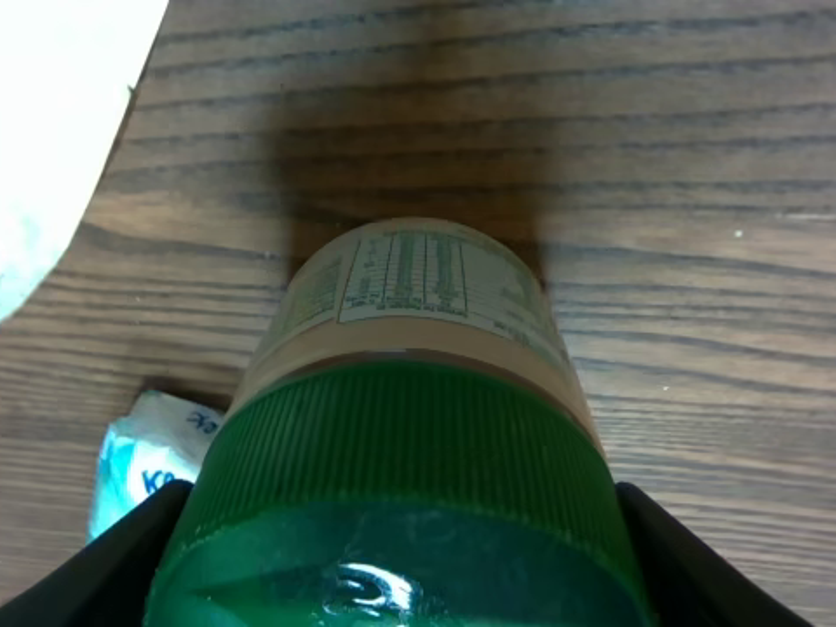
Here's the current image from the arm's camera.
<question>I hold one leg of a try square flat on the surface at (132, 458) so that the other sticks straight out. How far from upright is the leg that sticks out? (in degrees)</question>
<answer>about 13°</answer>
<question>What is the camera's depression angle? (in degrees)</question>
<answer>about 60°</answer>
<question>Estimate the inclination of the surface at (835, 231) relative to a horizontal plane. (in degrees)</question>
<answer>about 0°</answer>
